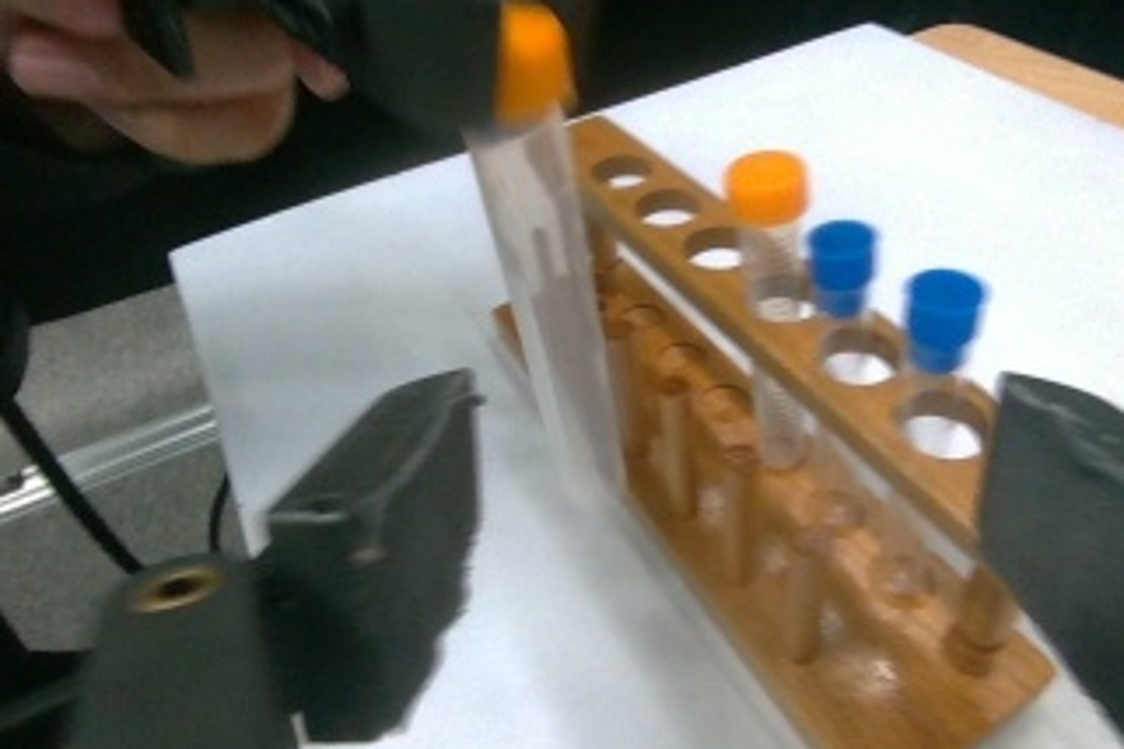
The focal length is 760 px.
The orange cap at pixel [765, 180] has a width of 0.020 metres.
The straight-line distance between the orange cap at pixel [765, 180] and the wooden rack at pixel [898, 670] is 0.138 metres.
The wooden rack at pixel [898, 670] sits 0.211 metres from the camera.
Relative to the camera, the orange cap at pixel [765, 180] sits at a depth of 0.190 metres.
